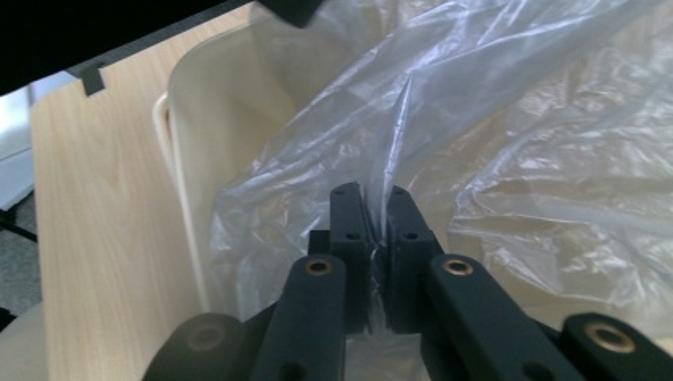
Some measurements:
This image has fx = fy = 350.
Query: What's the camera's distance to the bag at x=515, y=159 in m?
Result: 0.217 metres
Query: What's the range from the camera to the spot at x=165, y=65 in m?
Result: 0.369 metres
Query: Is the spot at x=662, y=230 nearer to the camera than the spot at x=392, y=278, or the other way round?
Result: The spot at x=392, y=278
